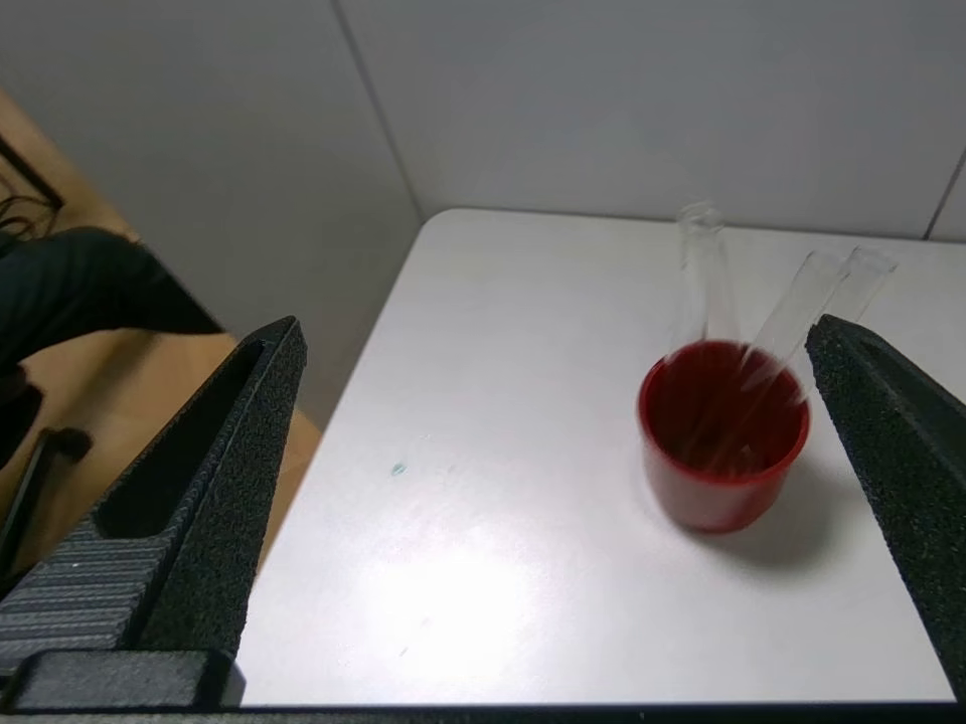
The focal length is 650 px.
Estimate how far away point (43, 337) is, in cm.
94.9
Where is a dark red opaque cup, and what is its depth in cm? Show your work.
Pixel: (696, 405)
Edge pixels: (723, 341), (723, 532)
Apparent size = 532 - 341 = 191 px
Actual size ~ 10.6 cm
Depth = focal length * actual size / apparent size = 650 * 10.6 / 191 = 36.1 cm
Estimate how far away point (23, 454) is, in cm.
146.6
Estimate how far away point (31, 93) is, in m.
0.606
